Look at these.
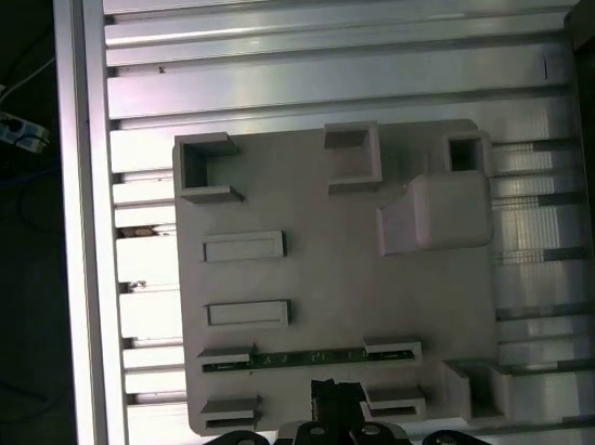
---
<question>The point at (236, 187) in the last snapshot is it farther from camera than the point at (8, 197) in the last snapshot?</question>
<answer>nope</answer>
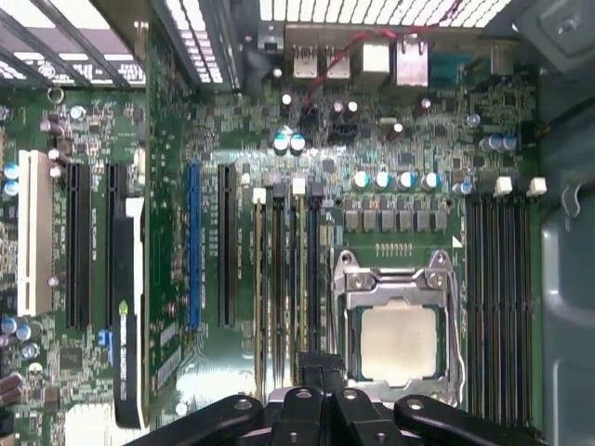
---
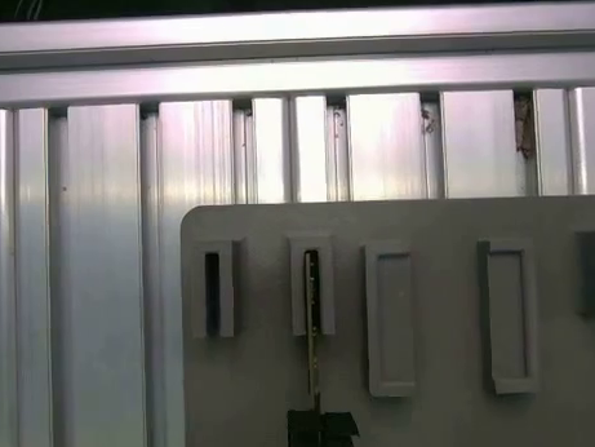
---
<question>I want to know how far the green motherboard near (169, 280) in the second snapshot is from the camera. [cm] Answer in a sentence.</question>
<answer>It's 16.0cm away.</answer>
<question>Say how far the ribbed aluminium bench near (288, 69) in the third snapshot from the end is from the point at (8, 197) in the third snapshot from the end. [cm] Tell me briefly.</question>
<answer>Around 116.0cm.</answer>
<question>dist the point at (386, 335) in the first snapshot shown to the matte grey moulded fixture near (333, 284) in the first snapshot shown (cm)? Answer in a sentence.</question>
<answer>It comes to 5.0cm.</answer>
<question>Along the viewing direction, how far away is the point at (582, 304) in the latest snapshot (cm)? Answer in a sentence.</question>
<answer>I'd estimate 20.7cm.</answer>
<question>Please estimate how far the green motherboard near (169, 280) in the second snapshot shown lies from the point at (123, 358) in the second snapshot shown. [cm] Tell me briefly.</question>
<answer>Somewhere around 3.6cm.</answer>
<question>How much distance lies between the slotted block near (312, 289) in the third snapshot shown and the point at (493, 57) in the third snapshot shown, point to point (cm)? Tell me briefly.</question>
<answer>Approximately 12.8cm.</answer>
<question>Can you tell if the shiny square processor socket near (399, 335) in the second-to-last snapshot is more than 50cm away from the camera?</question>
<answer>nope</answer>
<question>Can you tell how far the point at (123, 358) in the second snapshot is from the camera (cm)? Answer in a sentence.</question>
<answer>Its depth is about 13.7cm.</answer>
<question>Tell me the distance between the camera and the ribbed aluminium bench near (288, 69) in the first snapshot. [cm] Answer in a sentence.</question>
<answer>It's roughly 31.8cm from the lens.</answer>
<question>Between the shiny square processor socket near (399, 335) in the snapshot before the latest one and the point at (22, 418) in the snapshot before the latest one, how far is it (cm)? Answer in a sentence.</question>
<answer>It comes to 21.3cm.</answer>
